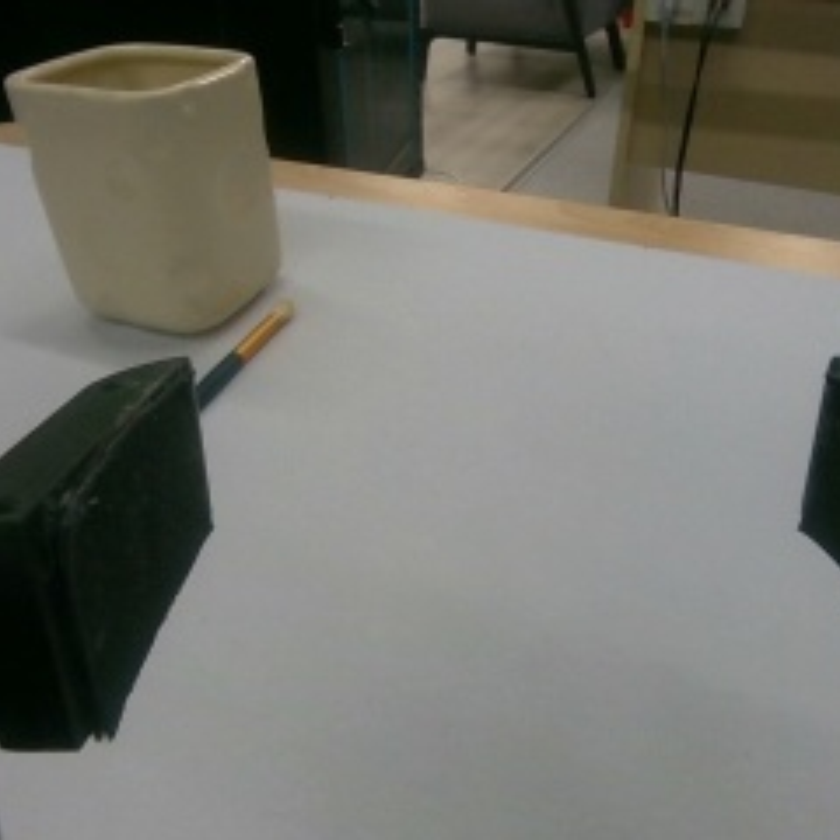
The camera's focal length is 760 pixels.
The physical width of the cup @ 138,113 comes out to 9.8 centimetres.
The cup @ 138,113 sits 28.6 centimetres from the camera.
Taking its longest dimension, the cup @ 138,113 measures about 13.8 centimetres.
